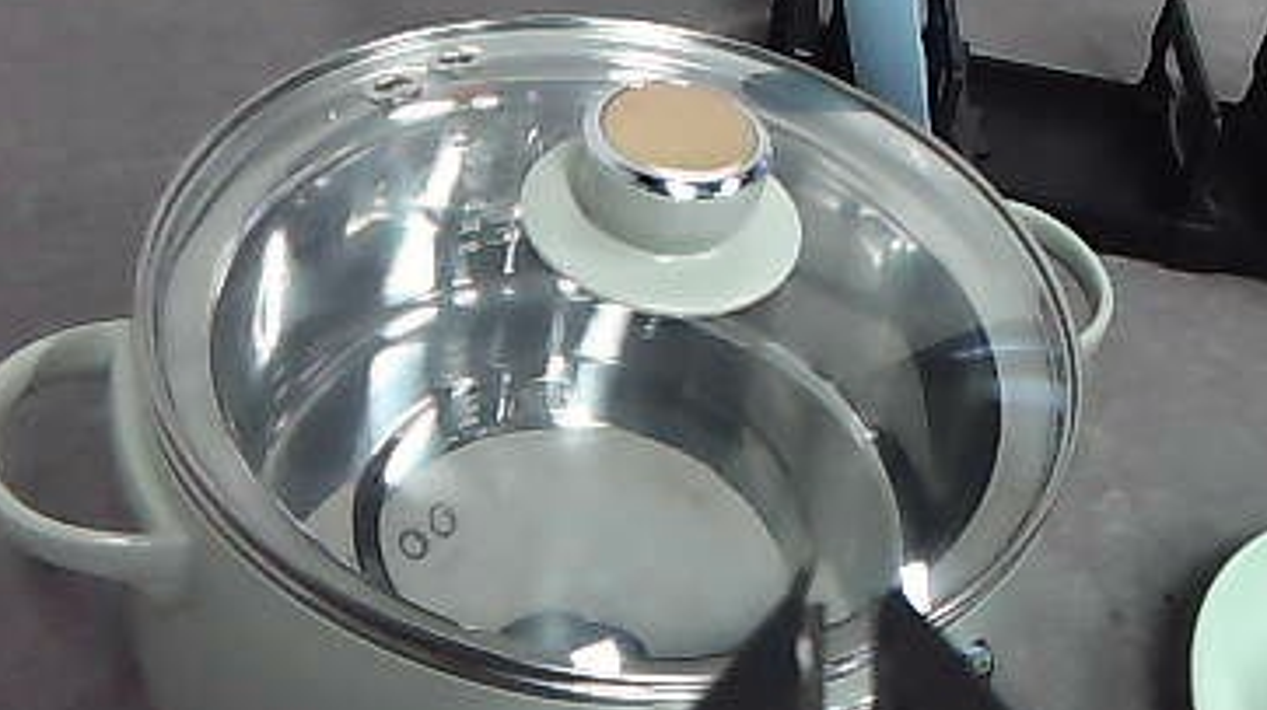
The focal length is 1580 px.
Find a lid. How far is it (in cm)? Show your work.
Location: (530, 208)
Endpoints: (139, 322), (1077, 394)
Span in the image = √((1077 - 139)² + (394 - 322)²) = 941 px
True span ≈ 23.8 cm
Depth = focal length · true span / span in the image = 1580 · 23.8 / 941 = 40.0 cm
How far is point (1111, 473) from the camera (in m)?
0.614
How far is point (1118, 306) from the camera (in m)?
0.693
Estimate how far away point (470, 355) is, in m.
0.504
